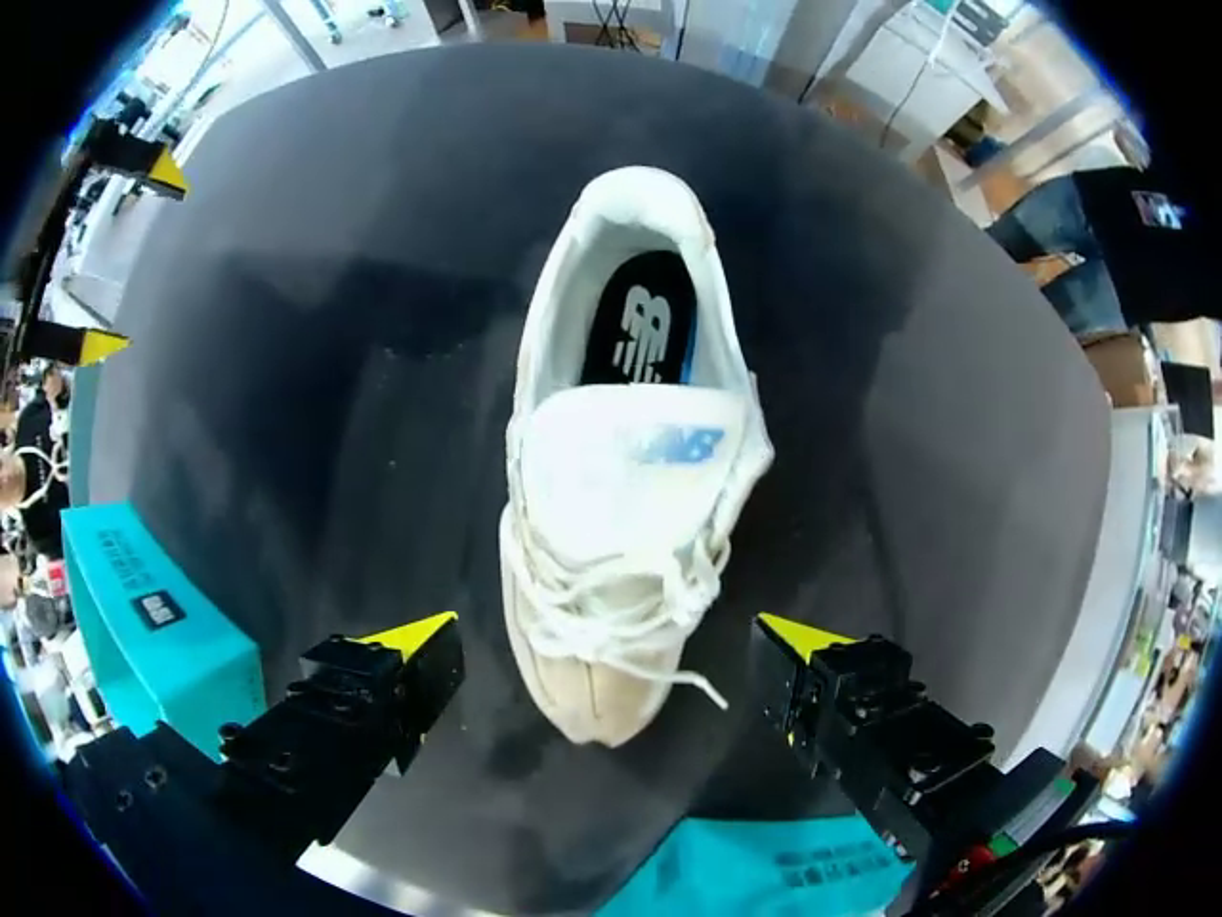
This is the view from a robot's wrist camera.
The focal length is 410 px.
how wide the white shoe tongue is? My estimate is 6.9 cm.
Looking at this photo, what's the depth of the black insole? It's 19.3 cm away.
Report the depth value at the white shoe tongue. The camera is 12.9 cm from the white shoe tongue.
